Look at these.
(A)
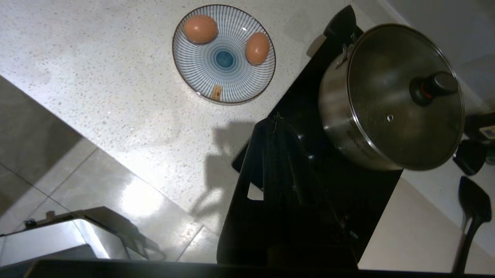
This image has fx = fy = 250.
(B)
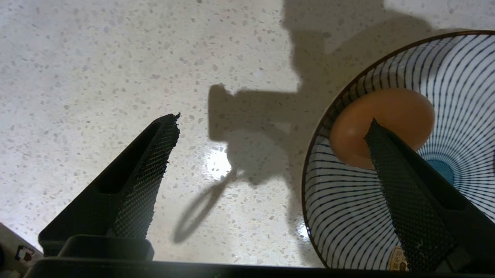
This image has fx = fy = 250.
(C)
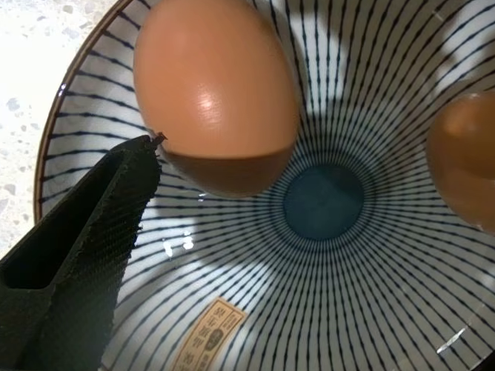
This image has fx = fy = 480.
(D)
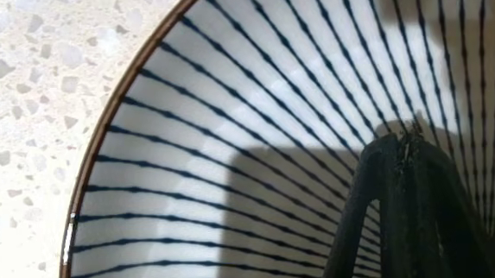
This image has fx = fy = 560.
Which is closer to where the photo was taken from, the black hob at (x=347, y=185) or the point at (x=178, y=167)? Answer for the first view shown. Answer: the point at (x=178, y=167)
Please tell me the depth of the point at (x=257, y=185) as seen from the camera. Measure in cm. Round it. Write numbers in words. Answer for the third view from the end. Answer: nineteen centimetres
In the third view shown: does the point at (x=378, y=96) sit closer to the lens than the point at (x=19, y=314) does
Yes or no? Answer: no
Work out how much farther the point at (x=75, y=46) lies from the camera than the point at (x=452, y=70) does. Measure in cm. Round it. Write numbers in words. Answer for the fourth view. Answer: two centimetres
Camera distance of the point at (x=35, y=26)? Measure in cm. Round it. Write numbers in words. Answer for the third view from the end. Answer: eighteen centimetres
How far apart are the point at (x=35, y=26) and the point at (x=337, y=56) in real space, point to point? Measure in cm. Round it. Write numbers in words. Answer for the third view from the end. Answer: twenty-two centimetres
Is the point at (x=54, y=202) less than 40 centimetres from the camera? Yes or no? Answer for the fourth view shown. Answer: yes
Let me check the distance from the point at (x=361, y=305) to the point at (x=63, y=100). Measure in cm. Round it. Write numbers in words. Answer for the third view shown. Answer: thirteen centimetres
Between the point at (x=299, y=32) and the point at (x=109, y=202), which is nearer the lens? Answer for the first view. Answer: the point at (x=299, y=32)
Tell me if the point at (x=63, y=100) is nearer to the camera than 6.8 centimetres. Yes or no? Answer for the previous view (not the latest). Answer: no
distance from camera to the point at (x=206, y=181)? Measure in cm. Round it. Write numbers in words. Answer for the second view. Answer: nineteen centimetres
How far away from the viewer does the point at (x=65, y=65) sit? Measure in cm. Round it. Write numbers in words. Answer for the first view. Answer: thirty-seven centimetres
